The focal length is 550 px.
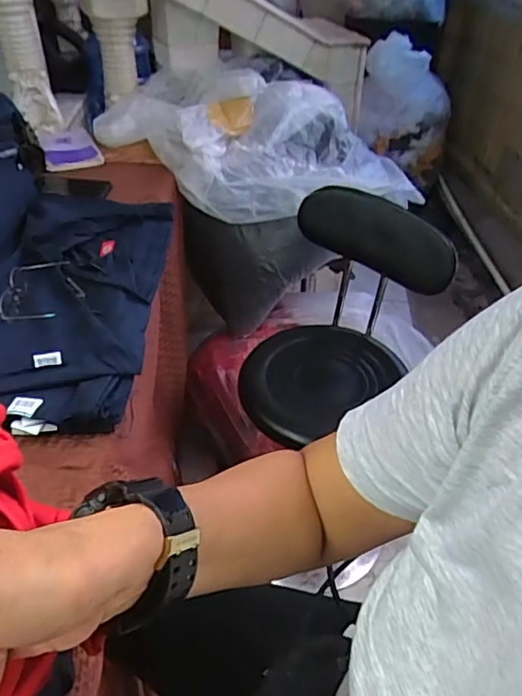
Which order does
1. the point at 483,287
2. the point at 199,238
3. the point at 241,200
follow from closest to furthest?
the point at 241,200 < the point at 199,238 < the point at 483,287

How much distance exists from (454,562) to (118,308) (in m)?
0.631

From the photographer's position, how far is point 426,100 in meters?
2.273

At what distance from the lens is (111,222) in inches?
39.37

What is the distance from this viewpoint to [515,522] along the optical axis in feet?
0.819

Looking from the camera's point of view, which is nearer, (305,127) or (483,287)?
(305,127)

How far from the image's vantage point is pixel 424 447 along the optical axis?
0.301m

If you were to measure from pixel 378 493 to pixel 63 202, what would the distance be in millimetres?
942

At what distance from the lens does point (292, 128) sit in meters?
1.289

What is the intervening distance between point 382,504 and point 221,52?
1.388 meters

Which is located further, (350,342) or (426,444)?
(350,342)

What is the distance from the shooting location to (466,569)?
0.282 metres

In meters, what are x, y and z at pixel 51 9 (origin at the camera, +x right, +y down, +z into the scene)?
(-0.863, -1.398, 2.259)

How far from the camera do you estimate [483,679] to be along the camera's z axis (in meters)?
0.258

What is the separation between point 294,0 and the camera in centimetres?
248.7

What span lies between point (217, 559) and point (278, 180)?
3.454 ft

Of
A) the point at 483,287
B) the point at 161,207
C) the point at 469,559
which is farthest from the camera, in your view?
the point at 483,287

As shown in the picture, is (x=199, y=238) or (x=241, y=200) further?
(x=199, y=238)

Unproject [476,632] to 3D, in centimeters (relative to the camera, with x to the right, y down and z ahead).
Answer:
(10.7, 14.2, 27.3)

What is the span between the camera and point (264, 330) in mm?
1343

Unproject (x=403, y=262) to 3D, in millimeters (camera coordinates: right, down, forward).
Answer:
(277, -166, 1065)

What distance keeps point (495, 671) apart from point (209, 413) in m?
1.062

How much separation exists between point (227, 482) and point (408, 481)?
0.357ft
